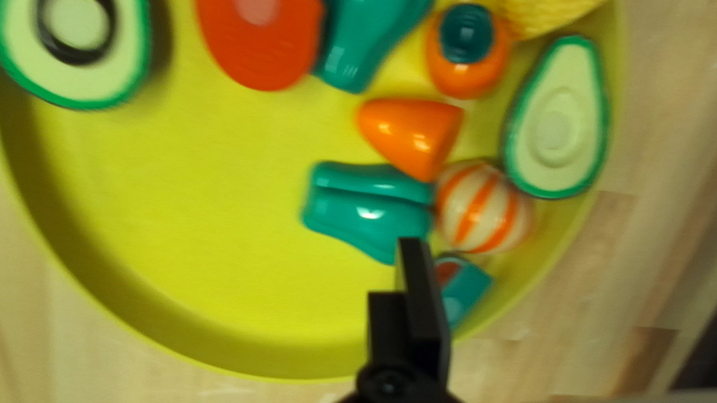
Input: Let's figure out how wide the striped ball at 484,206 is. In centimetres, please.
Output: Close to 4.4 centimetres.
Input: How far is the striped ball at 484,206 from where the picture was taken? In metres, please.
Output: The camera is 0.269 metres from the striped ball at 484,206.
